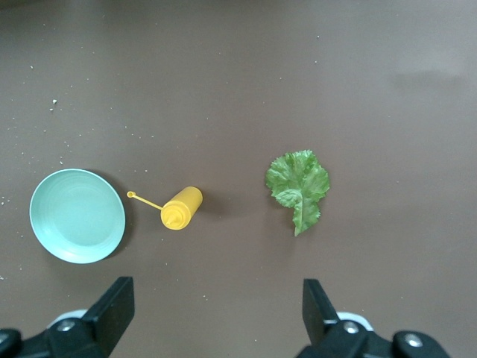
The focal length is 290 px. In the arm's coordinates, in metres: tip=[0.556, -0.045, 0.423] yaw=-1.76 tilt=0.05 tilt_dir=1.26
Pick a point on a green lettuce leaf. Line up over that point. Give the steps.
Green lettuce leaf: pixel (297, 179)
Where the gripper would land: (244, 186)
Offset right in the picture ≈ 0.104 m
Offset up in the picture ≈ 0.015 m
Picture right, in the arm's axes = (cos(yaw), sin(yaw)) = (cos(-1.76), sin(-1.76)) = (-0.188, -0.982)
Picture up, in the arm's axes = (-sin(yaw), cos(yaw)) = (0.982, -0.188)
Move = offset right · picture right + offset up · picture up = 0.104 · (-0.188, -0.982) + 0.015 · (0.982, -0.188) = (-0.005, -0.105) m
Target = tip + move = (0.556, -0.045) + (-0.005, -0.105) = (0.551, -0.150) m
Length of the move = √((-0.005)² + (-0.105)²) = 0.105 m
Already lined up (within 0.02 m)? 0.105 ≥ 0.02, so no
